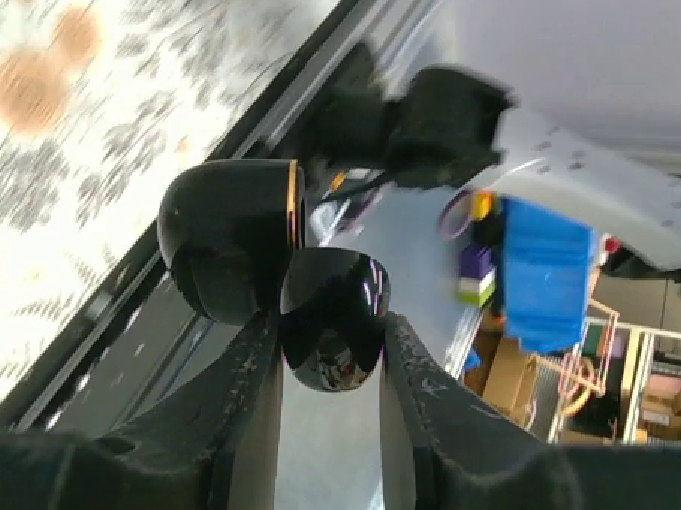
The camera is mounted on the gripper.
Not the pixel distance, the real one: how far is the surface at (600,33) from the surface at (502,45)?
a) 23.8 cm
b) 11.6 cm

b

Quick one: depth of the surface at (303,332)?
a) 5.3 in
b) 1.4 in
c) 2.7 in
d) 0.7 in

a

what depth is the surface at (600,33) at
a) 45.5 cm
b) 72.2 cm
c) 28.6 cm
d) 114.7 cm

b

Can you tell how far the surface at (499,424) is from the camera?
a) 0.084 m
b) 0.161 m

a

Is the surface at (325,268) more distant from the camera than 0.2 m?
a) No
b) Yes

a

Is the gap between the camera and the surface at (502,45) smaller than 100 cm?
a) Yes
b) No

a

